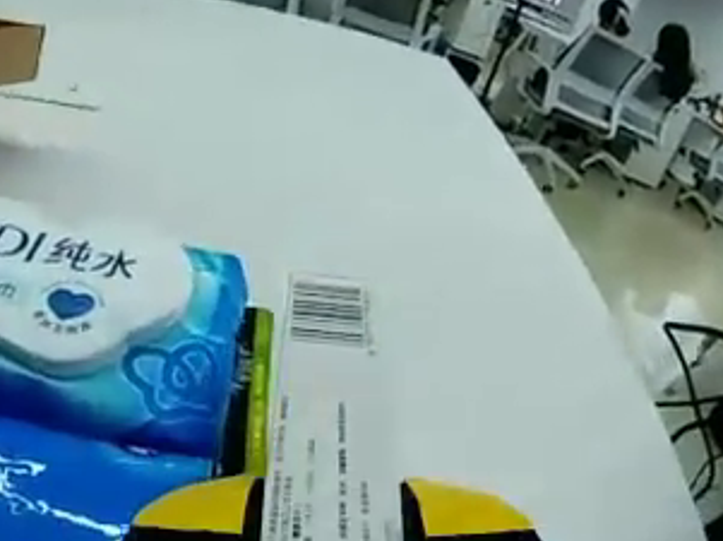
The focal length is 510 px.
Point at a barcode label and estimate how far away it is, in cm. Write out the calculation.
Pixel: (330, 311)
Edges: (289, 308), (365, 316)
Size in pixels = √((365 − 289)² + (316 − 308)²) = 76 px
Real size ≈ 2.1 cm
Distance from the camera = focal length × real size / size in pixels = 510 × 2.1 / 76 = 14.1 cm
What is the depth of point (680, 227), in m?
2.974
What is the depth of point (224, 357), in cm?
17.5
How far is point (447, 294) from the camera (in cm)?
32.4
